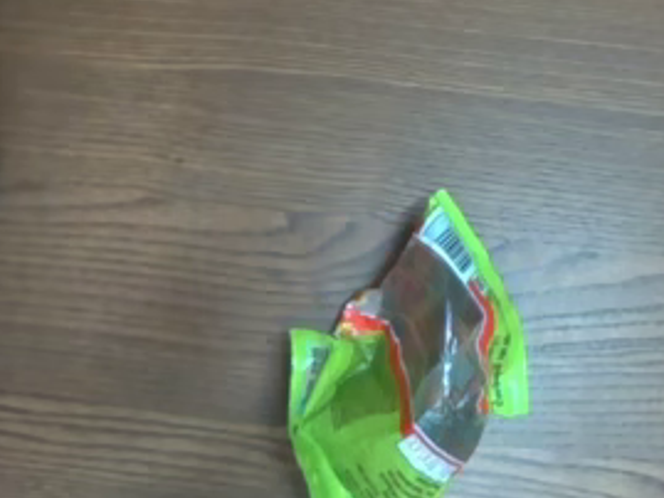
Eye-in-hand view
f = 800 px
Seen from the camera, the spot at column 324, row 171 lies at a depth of forty-nine centimetres.
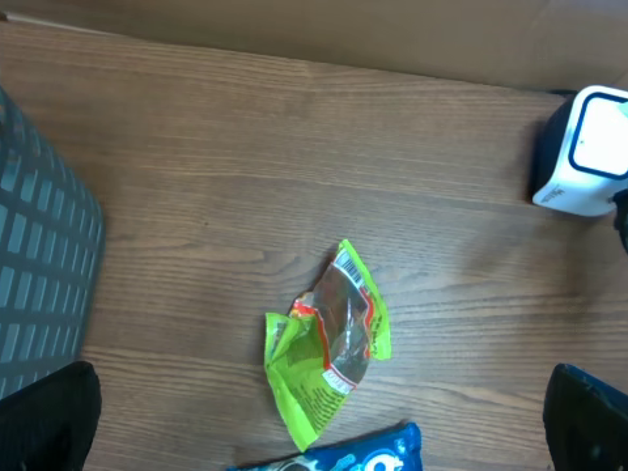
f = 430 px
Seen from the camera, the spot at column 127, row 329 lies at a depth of forty-six centimetres.
